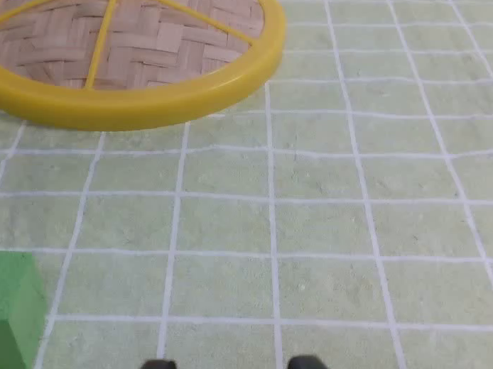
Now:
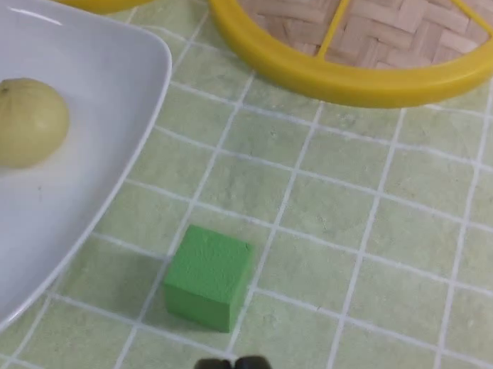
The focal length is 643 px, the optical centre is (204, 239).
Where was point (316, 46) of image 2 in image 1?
[82, 79]
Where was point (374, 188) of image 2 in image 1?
[172, 190]
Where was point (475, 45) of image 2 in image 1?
[238, 53]
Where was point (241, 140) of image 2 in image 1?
[19, 181]
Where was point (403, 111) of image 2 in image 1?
[187, 124]
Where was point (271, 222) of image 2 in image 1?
[64, 247]
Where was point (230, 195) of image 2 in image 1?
[13, 233]
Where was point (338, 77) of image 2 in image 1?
[110, 101]
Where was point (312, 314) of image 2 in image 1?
[127, 325]
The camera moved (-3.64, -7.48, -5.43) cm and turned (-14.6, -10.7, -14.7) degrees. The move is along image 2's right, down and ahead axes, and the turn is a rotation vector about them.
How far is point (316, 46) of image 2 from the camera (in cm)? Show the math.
Same point in image 1: (82, 79)
Lens distortion: small
Corrected for the turn = (82, 79) rotated by (14.6, 10.7, 14.7) degrees = (267, -120)
Shift in y = -120 - 46 = -166 px
Pixels from centre = -120 - 239 = -359 px
Depth = (focal length · move down - pixels from centre · move ahead) / shift = (643 · (-7.48) - (-359) · (-5.43)) / (-166) = (-4809.64 - 1949.37) / (-166) = -6759.01 / (-166) = 40.7 cm
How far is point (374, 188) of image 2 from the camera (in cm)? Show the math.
Same point in image 1: (172, 190)
Lens distortion: small
Corrected for the turn = (172, 190) rotated by (14.6, 10.7, 14.7) degrees = (330, 27)
Shift in y = 27 - 188 = -161 px
Pixels from centre = 27 - 239 = -212 px
Depth = (focal length · move down - pixels from centre · move ahead) / shift = (643 · (-7.48) - (-212) · (-5.43)) / (-161) = (-4809.64 - 1151.16) / (-161) = -5960.8 / (-161) = 37.0 cm
